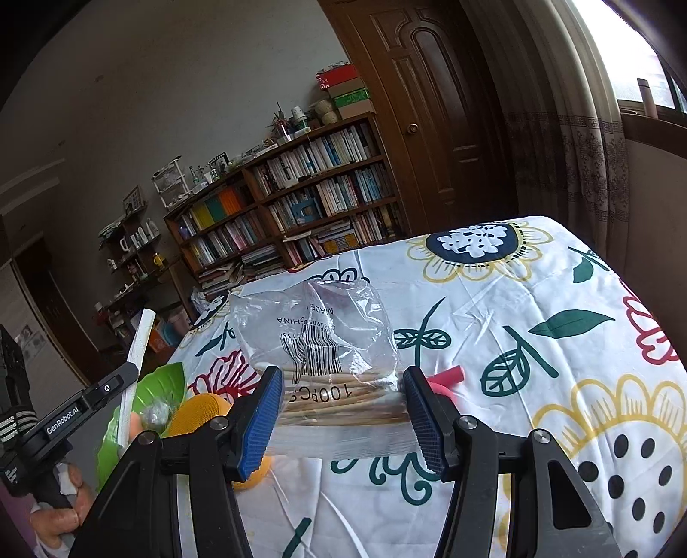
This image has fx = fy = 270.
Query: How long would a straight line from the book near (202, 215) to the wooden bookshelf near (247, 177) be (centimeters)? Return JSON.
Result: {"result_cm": 52.5}
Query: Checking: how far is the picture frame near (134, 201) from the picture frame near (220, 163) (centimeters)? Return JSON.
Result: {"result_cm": 107.5}
